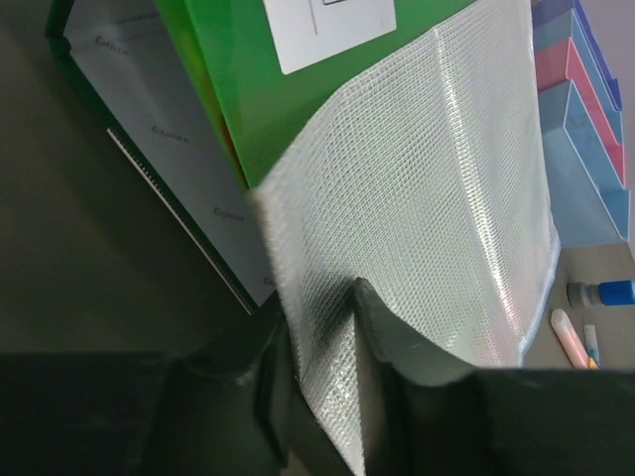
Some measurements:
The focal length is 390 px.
depth reading for the surface at (43, 208): 5.1 inches
viewer distance to the surface at (83, 113): 5.7 inches
deeper of the surface at (17, 160) and the surface at (85, 53): The surface at (85, 53)
distance the surface at (609, 298) to the surface at (17, 160): 21.3 inches
distance between the surface at (43, 208) and the surface at (83, 113): 1.6 inches
